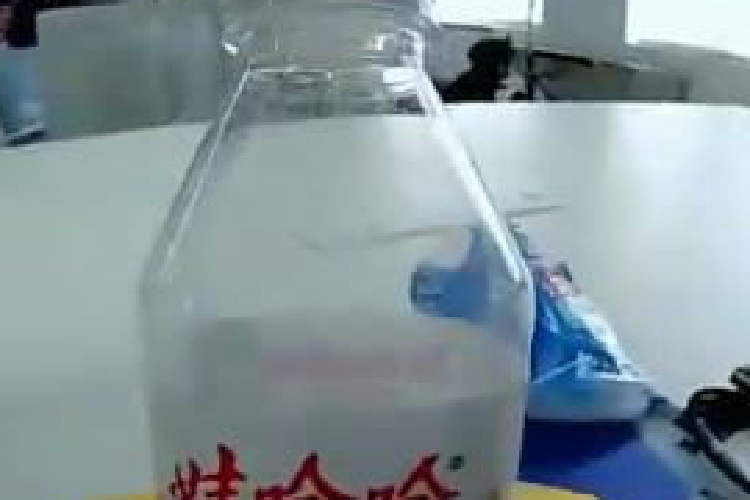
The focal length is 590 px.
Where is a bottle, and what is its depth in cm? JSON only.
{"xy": [331, 415], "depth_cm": 6.6}
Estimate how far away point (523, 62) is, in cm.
289.4
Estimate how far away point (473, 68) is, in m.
2.643
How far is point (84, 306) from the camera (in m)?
0.394
